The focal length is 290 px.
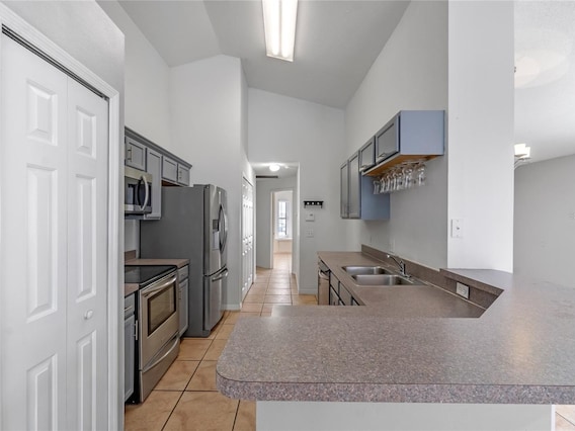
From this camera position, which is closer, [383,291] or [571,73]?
[383,291]

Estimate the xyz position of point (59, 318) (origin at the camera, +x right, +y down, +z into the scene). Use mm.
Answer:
(-980, 440, 1225)

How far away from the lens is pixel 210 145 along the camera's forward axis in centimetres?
434

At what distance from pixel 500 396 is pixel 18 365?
4.97 ft

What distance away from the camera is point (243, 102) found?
469cm

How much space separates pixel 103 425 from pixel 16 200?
128 centimetres

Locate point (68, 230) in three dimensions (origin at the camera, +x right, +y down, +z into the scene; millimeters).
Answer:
(-984, 65, 1283)

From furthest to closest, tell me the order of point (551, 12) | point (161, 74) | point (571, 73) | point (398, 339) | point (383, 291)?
point (161, 74) > point (571, 73) > point (551, 12) > point (383, 291) > point (398, 339)

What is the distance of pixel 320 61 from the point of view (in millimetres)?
3928

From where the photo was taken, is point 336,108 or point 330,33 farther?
point 336,108

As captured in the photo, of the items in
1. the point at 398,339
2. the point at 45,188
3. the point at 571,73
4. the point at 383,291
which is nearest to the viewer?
the point at 398,339

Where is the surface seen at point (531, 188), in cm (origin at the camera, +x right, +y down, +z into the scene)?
(525, -58, 636)

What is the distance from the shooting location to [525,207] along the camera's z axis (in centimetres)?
652

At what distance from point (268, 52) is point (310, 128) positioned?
1676mm

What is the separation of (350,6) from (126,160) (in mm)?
2542

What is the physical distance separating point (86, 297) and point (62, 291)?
17 centimetres

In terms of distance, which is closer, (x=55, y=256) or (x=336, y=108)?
(x=55, y=256)

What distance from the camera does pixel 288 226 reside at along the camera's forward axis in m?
11.7

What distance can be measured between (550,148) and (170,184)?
6.28m

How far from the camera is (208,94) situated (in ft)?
14.3

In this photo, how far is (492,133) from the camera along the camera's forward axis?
79.4 inches

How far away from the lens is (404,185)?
2455 mm

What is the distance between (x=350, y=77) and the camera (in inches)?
165
